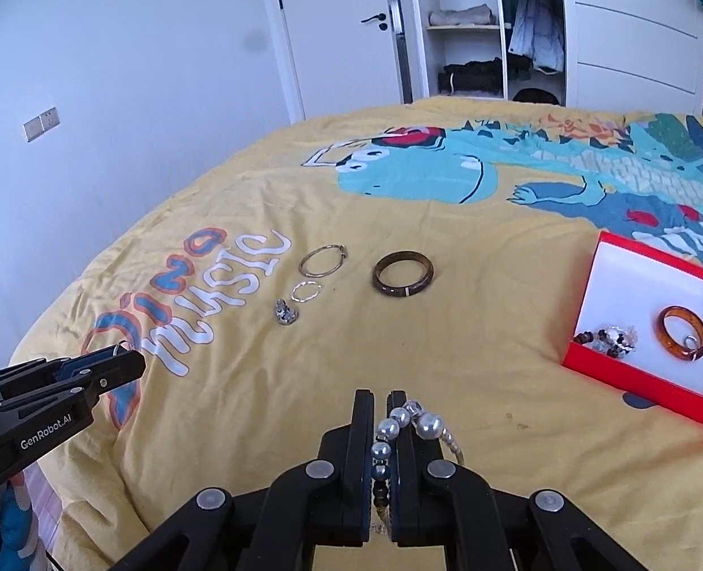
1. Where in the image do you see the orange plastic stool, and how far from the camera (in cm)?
No orange plastic stool in view, so I can't say.
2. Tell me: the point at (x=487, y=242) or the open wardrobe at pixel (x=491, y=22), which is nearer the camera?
The point at (x=487, y=242)
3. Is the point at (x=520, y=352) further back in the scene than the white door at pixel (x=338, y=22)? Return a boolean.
False
